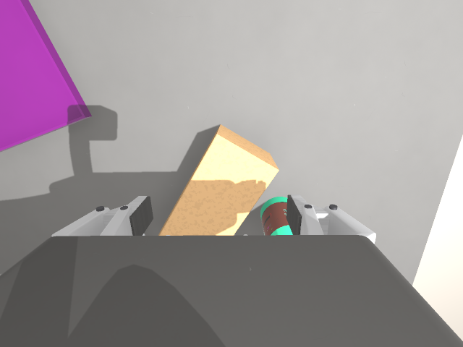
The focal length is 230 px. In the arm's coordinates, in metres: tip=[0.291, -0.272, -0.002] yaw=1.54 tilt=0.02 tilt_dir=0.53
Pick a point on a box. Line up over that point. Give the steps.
Box: pixel (221, 188)
Going straight down, the gripper lands at: (222, 176)
Error right in the image ≈ -0.002 m
Error up in the image ≈ -0.012 m
Image right, in the arm's axes = (cos(yaw), sin(yaw)) = (cos(1.54), sin(1.54)) = (0.031, 1.000)
Image up, in the arm's axes = (-sin(yaw), cos(yaw)) = (-1.000, 0.031)
Move = error right · image right + error up · image up = -0.002 · (0.031, 1.000) + (-0.012) · (-1.000, 0.031) = (0.012, -0.002) m
Target = tip + move = (0.291, -0.272) + (0.012, -0.002) = (0.303, -0.274) m
Length of the move = √(0.012² + (-0.002)²) = 0.012 m
Already lined up (within 0.02 m)? 0.012 < 0.02, so yes
